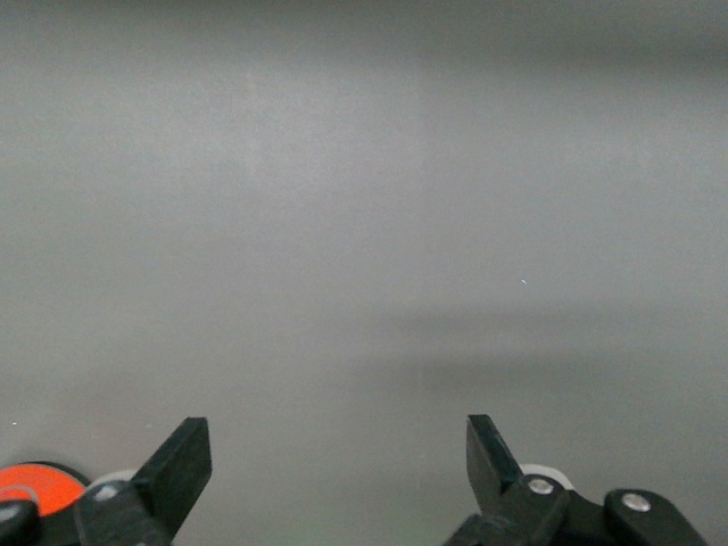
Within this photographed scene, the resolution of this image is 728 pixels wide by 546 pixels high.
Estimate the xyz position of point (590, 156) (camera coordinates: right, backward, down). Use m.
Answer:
(0.285, -0.559, -0.155)

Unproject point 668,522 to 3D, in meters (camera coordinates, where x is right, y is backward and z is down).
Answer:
(0.063, -0.091, 0.051)

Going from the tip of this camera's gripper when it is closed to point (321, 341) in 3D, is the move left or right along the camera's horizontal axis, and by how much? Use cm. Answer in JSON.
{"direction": "left", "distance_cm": 5.1}

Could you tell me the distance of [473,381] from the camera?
602 mm

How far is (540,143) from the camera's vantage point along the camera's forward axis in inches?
21.84

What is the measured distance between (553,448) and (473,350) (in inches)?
7.42

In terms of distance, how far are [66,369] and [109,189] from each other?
0.250 m

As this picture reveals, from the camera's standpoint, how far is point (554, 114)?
0.549m

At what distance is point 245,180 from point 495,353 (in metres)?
0.399

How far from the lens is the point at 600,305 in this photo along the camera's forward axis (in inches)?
23.21

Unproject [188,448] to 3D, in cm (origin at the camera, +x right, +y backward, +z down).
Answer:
(-5.5, -13.3, 5.2)

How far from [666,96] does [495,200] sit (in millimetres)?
248

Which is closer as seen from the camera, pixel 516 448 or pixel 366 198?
pixel 366 198

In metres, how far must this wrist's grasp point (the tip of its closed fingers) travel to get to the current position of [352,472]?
0.503

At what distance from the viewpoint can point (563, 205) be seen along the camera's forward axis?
56.8 cm

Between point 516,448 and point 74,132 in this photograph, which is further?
point 516,448

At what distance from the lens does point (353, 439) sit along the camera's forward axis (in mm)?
612

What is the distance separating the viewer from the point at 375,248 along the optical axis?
0.571 metres

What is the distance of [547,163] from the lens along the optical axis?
1.833ft

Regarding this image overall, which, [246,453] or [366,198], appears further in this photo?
[246,453]

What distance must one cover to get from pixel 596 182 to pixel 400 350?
1.099ft

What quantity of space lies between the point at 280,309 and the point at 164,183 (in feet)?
0.707

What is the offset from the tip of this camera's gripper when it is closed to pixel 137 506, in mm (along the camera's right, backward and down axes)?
(-42, 64, -10)

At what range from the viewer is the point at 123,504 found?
0.329 feet

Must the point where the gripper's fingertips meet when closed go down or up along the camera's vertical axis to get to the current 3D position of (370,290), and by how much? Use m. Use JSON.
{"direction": "up", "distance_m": 0.046}
